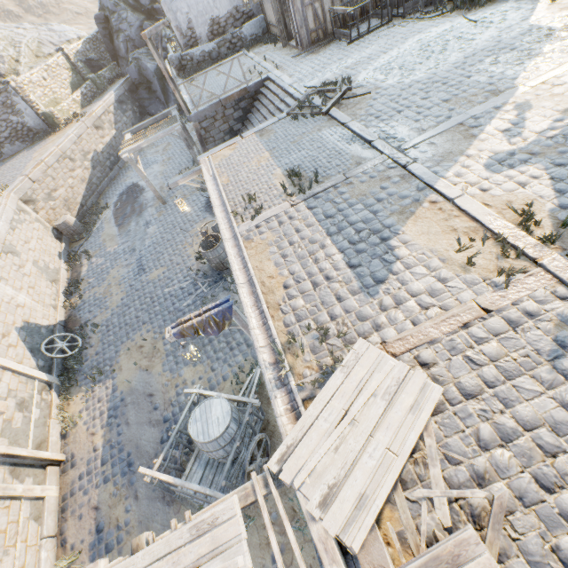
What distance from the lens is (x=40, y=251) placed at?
541 inches

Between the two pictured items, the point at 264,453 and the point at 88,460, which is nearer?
the point at 264,453

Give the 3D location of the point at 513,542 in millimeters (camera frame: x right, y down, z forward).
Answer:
(2130, 2402, 2637)

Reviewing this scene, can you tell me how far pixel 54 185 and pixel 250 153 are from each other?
571 inches

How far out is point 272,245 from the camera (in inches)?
238

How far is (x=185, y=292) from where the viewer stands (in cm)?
1094

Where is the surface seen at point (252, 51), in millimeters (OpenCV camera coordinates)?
(-1773, -13112, 15984)

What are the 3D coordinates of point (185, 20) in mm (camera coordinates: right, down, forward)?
(-5531, -14709, 15875)

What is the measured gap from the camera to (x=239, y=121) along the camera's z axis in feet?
44.7

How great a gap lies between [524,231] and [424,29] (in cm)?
1023

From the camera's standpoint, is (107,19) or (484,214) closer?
(484,214)

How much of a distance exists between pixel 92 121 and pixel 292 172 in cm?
1961

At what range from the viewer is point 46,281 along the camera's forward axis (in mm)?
12812

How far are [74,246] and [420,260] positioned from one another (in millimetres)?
18192

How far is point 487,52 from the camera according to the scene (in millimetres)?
7922

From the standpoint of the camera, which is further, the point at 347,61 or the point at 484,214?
the point at 347,61

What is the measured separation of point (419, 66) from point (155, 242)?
40.6 ft

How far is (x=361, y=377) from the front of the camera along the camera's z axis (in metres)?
3.81

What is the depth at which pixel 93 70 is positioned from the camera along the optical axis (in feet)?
77.4

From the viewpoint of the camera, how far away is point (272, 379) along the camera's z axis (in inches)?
167

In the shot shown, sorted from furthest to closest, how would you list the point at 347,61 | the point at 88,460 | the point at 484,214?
the point at 347,61, the point at 88,460, the point at 484,214

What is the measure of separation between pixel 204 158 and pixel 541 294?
955 centimetres

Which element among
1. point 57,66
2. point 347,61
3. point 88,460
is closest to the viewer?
point 88,460
